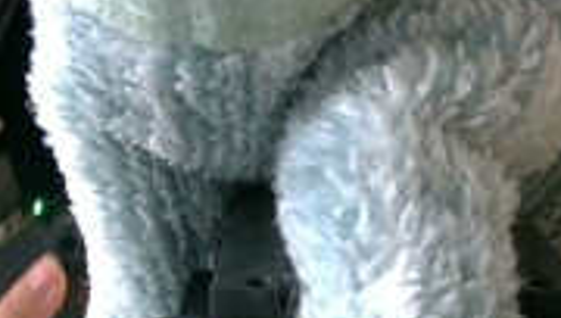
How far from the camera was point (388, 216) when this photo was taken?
7.0 centimetres

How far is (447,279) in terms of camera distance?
66 millimetres

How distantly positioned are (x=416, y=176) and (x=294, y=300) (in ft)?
0.065

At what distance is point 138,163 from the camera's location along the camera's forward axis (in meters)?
0.085

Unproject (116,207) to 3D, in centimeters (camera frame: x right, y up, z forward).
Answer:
(-2.1, -0.6, 8.7)

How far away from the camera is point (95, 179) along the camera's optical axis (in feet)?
0.279

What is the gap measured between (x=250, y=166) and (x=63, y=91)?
0.024m

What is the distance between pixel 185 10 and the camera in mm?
72

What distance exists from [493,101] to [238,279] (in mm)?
35

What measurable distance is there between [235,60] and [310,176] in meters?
0.015

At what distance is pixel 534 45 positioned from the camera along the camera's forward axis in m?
0.077

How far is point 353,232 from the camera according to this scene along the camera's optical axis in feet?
0.232

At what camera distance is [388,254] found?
6.8cm

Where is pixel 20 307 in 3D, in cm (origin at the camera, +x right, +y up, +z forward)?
(-11.6, -6.7, 30.5)

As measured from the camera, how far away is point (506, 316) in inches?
2.63

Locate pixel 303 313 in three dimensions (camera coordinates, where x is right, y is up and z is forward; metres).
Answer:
(0.003, -0.017, 0.073)

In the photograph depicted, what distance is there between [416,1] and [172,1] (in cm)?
2.8

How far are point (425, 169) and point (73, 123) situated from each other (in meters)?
0.041
